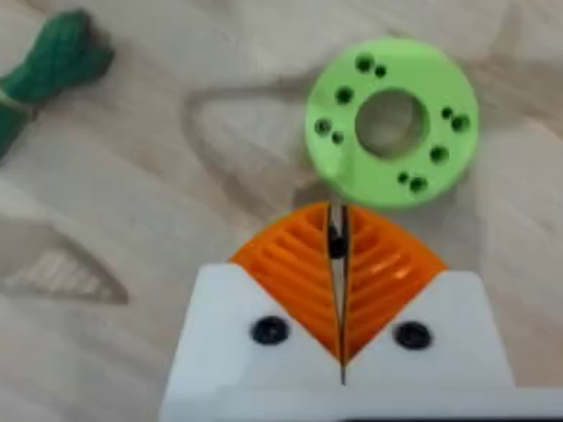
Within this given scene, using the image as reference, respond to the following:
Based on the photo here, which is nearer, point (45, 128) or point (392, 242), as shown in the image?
point (392, 242)

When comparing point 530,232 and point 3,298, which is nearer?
point 530,232

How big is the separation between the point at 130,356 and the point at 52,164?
120 mm

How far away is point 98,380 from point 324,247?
0.712 feet

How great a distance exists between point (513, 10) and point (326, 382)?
9.00 inches

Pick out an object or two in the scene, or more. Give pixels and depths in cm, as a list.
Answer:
- disc [390,121]: 28.0 cm

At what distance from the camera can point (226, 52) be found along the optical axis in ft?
0.926

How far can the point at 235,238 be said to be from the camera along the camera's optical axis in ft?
0.996

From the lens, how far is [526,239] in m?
0.289

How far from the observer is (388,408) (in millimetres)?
114

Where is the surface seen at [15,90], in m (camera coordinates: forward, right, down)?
(0.270, -0.131, -0.060)

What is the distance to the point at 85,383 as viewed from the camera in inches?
13.05

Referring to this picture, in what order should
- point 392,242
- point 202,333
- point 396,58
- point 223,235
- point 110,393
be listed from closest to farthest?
point 202,333, point 392,242, point 396,58, point 223,235, point 110,393

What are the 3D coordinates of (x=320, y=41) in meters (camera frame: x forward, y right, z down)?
(0.276, 0.021, -0.091)

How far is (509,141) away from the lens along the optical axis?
27.9 cm

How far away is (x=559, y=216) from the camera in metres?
0.285

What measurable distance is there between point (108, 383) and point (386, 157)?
21.3cm

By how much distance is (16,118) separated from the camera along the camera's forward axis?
0.936 feet
